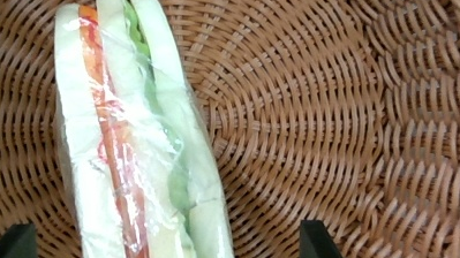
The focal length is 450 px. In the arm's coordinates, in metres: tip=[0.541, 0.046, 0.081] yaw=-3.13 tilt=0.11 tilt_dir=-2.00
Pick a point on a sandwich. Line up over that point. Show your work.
Sandwich: at (143, 174)
Where the gripper would land: (165, 208)
Gap right in the picture ≈ -0.007 m
Gap up in the picture ≈ 0.017 m
Picture right, in the arm's axes = (cos(yaw), sin(yaw)) = (cos(-3.13), sin(-3.13)) = (-1.000, -0.012)
Picture up, in the arm's axes = (-sin(yaw), cos(yaw)) = (0.012, -1.000)
Move = gap right * picture right + gap up * picture up = -0.007 * (-1.000, -0.012) + 0.017 * (0.012, -1.000) = (0.007, -0.017) m
Goal = tip + move = (0.541, 0.046) + (0.007, -0.017) = (0.548, 0.029) m
Length of the move = sqrt(0.007^2 + (-0.017)^2) = 0.018 m
Lined up already (within 0.02 m)? 0.018 < 0.02, so yes
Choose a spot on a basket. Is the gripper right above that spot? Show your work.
Basket: at (345, 13)
Where the gripper would land: (165, 208)
Gap right in the picture ≈ 0.095 m
Gap up in the picture ≈ 0.074 m
Picture right, in the arm's axes = (cos(yaw), sin(yaw)) = (cos(-3.13), sin(-3.13)) = (-1.000, -0.012)
Picture up, in the arm's axes = (-sin(yaw), cos(yaw)) = (0.012, -1.000)
Move = gap right * picture right + gap up * picture up = 0.095 * (-1.000, -0.012) + 0.074 * (0.012, -1.000) = (-0.094, -0.075) m
Goal = tip + move = (0.541, 0.046) + (-0.094, -0.075) = (0.447, -0.029) m
Length of the move = sqrt((-0.094)^2 + (-0.075)^2) = 0.120 m
Lined up (within 0.02 m)? 0.120 >= 0.02, so no
